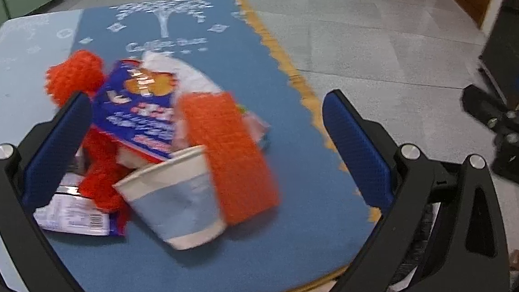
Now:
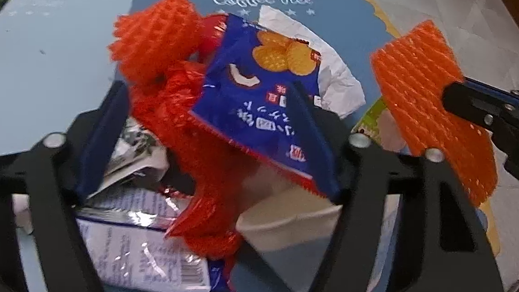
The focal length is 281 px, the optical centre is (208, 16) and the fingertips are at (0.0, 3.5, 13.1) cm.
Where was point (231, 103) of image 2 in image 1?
[106, 113]
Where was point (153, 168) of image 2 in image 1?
[74, 158]
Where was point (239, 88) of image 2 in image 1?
[113, 104]
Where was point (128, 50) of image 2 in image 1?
[54, 87]
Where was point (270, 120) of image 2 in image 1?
[130, 121]
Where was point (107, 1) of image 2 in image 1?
[50, 56]
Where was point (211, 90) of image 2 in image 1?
[95, 106]
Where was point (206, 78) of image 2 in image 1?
[93, 100]
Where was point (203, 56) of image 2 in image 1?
[100, 88]
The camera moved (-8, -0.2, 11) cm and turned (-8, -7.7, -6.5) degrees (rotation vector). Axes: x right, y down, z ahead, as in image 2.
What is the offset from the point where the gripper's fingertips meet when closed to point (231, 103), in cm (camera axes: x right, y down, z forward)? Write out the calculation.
In image 1: (106, 113)
Lens distortion: too large to triangulate
Estimated depth ~ 14.5 cm
Right of the camera = (x - centre x) * depth / focal length = (231 - 208) * 14.5 / 281 = 1.2 cm
Down from the camera = (y - centre y) * depth / focal length = (103 - 16) * 14.5 / 281 = 4.5 cm
From the fingertips = (right, down, depth) - fingertips = (1.2, 4.5, 14.5) - (0.0, 3.5, 13.1) = (1.2, 1.0, 1.4) cm
Would the fingertips close on that exact spot? maybe
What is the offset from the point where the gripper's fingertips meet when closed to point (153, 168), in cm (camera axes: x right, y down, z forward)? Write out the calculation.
In image 1: (74, 158)
Lens distortion: too large to triangulate
Estimated depth ~ 15.1 cm
Right of the camera ~ -3.4 cm
Down from the camera ~ 9.3 cm
From the fingertips = (right, down, depth) - fingertips = (-3.4, 9.3, 15.1) - (0.0, 3.5, 13.1) = (-3.4, 5.8, 2.0) cm
Would the fingertips close on that exact spot? no
